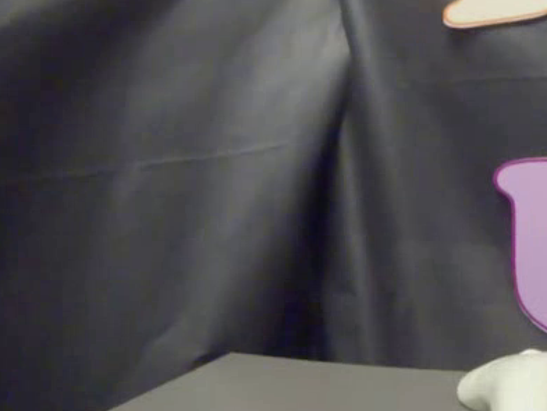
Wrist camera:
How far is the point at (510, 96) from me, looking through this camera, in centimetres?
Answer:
55.3cm
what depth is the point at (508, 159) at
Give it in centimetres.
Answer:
55.3cm
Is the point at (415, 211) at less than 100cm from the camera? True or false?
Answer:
true
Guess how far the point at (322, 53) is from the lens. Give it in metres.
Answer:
0.613m
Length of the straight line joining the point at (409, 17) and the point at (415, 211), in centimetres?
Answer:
34.7cm
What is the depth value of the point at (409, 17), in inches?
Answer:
25.0in
